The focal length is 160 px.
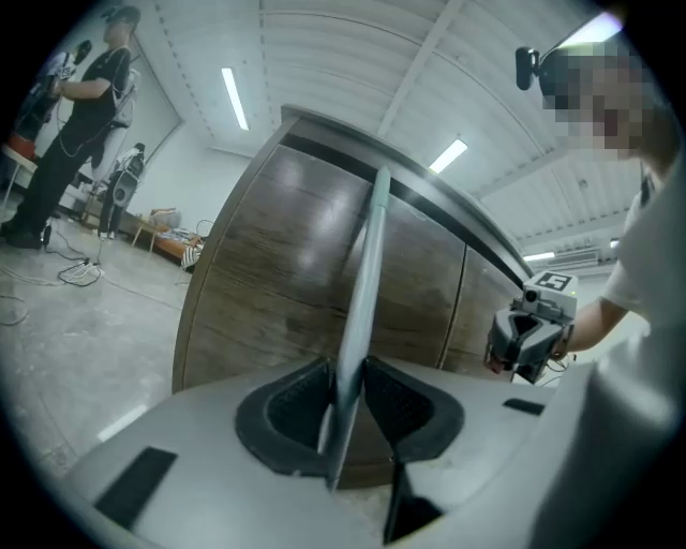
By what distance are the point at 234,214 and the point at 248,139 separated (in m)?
4.31

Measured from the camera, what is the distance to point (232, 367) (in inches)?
6.56

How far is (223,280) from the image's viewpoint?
17.2 cm

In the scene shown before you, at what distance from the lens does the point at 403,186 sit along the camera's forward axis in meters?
0.25

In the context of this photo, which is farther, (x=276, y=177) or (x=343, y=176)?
(x=343, y=176)

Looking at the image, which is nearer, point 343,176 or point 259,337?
point 259,337

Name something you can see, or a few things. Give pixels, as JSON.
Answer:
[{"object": "handle", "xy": [363, 279]}]

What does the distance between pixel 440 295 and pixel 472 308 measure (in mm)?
100

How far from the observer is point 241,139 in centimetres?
262.9

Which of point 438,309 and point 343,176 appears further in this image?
point 438,309

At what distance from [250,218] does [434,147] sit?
2.83m

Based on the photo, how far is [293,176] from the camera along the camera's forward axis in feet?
0.67

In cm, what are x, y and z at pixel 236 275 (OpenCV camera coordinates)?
(-13.6, -0.1, 17.8)

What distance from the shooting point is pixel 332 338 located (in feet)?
0.67

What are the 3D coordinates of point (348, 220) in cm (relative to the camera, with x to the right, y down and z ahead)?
(0.4, -7.8, 22.1)

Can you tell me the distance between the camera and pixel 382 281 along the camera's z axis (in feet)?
0.75

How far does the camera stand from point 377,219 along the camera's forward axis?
0.17m

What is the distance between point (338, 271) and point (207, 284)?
0.17 meters
